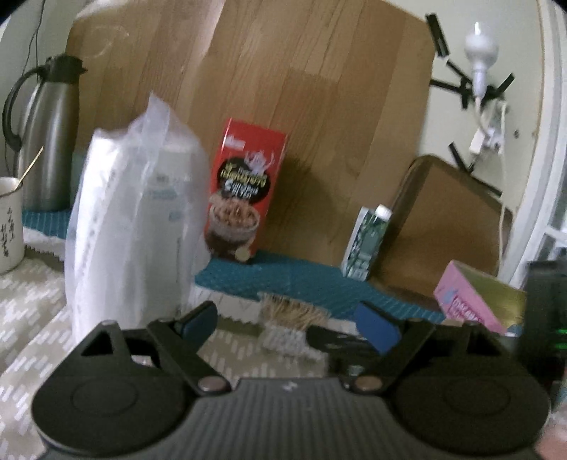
<question>Find the distance between the pink box located at (x=464, y=297) and the camera. I need it in centimetres. Digits only.</question>
<answer>32.2</answer>
<question>So which is further, the red snack tin located at (x=245, y=188) or the point at (x=405, y=425)?</question>
<answer>red snack tin located at (x=245, y=188)</answer>
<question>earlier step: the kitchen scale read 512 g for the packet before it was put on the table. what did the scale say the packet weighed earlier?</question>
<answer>the scale read 512 g for the packet.</answer>
<question>Depth check: is the point at (x=404, y=172) in front of the point at (x=316, y=94) from the camera's point of view? True or false?</question>
<answer>False.</answer>
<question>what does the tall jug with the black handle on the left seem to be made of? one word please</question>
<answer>metal</answer>
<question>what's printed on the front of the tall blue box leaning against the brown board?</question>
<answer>the tall box leaning on the brown board is red, not blue, and it shows a bowl of round brown pieces.</answer>
<question>Estimate the distance from the camera to the point at (x=97, y=143). I need it in centimetres. Digits only.</question>
<answer>9.2</answer>
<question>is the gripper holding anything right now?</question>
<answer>it doesn't look like it's holding anything, though there's a small crumpled packet just beyond its fingers.</answer>
